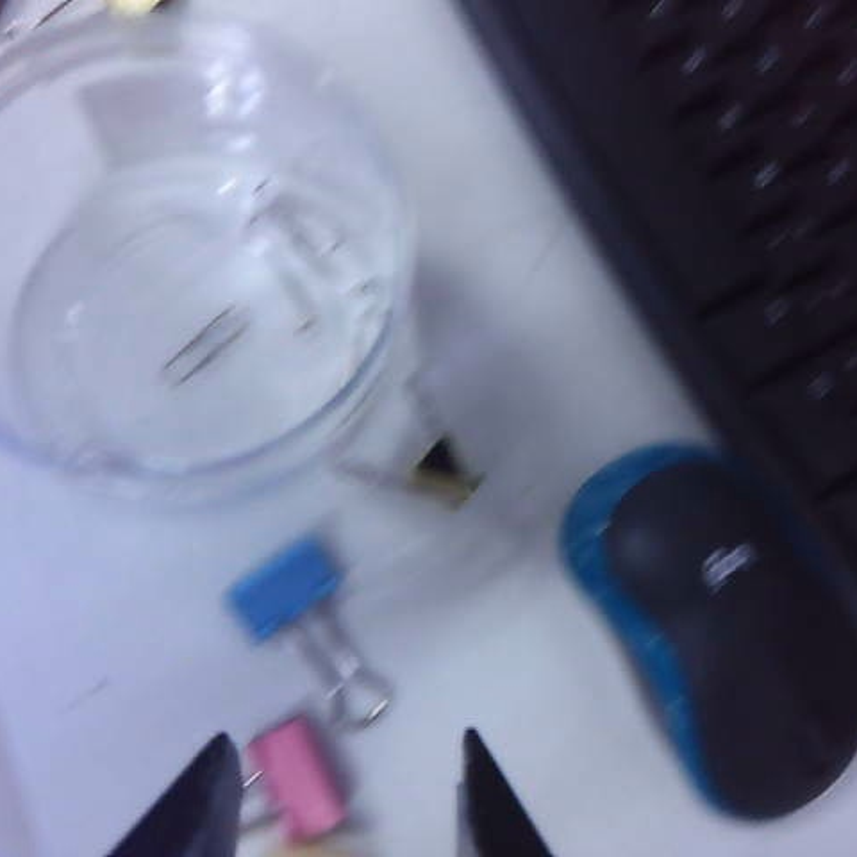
What two moves in the plane at right angles to the fingers would put the TCP in line with the keyboard at pixel column 772, row 161?
A. 10.2 cm to the left; 2.5 cm up
B. 10.2 cm to the right; 2.5 cm up
C. 10.2 cm to the right; 2.5 cm down
D. 10.2 cm to the left; 2.5 cm down
-> B. 10.2 cm to the right; 2.5 cm up
What's the approach-axis offset to the keyboard at pixel column 772, row 161 from the fingertips?
A. 1.7 cm
B. 17.6 cm
C. 3.7 cm
D. 8.0 cm
-> B. 17.6 cm
